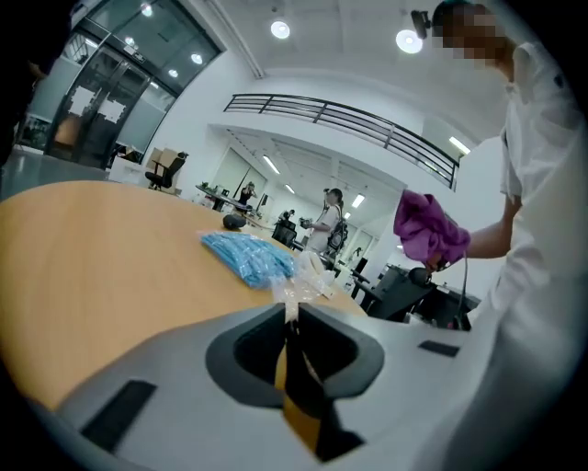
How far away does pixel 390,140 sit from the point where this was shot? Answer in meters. 1.99 metres or so.
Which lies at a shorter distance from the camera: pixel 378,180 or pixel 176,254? Pixel 176,254 is closest.
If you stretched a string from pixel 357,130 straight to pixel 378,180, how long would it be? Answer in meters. Roughly 1.12 metres.
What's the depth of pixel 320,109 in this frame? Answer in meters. Close to 2.36 metres.
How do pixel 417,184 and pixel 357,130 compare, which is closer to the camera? Pixel 417,184 is closer to the camera.
